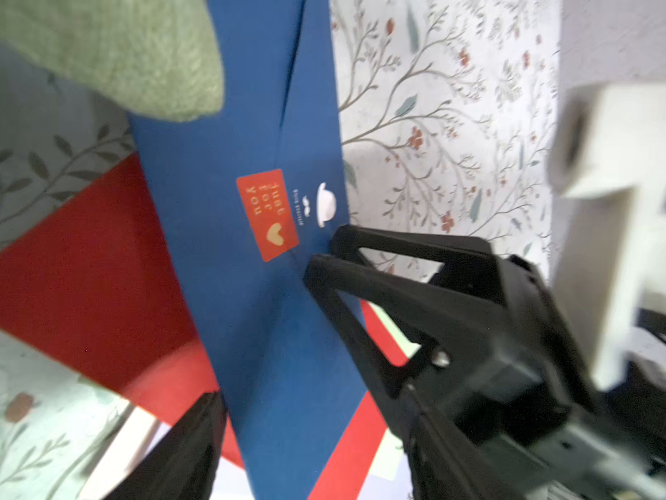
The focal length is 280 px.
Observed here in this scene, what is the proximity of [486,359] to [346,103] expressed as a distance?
129mm

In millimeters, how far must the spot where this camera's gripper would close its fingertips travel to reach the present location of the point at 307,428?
68

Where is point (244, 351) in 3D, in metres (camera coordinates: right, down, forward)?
(-0.039, 0.042, 0.122)

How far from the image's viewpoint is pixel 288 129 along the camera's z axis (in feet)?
0.420

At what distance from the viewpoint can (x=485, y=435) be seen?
91 mm

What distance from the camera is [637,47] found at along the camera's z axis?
368 mm

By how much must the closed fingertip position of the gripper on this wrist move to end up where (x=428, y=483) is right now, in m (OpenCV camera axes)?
(0.031, 0.012, -0.015)

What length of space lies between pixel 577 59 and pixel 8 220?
1.736 ft

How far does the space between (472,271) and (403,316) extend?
60 millimetres

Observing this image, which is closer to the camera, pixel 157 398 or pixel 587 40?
pixel 157 398

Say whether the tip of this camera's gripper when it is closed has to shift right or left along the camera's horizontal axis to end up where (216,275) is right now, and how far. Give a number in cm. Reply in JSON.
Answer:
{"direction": "left", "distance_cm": 4.3}

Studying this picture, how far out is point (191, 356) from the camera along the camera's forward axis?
4.43 inches

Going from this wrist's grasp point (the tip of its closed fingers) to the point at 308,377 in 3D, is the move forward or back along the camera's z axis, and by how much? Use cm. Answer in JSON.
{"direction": "forward", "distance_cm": 5.2}

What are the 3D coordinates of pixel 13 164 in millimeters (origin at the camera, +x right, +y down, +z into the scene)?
(-95, -24, 78)

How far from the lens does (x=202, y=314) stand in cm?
10.8

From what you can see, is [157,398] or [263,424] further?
[263,424]

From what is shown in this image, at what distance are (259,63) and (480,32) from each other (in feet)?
0.663

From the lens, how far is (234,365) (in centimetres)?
11.8

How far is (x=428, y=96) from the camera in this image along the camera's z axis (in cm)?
19.4

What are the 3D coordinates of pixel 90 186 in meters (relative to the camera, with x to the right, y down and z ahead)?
(-0.081, -0.020, 0.089)

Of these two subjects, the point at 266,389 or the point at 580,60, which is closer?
the point at 266,389

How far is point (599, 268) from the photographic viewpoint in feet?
0.328

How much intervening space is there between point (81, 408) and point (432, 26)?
0.263 m

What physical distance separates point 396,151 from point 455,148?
70 millimetres

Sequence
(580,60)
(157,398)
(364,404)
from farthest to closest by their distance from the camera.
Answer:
1. (580,60)
2. (364,404)
3. (157,398)

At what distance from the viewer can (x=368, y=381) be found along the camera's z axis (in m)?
0.117

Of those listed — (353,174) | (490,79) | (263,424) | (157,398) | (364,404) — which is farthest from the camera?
(490,79)
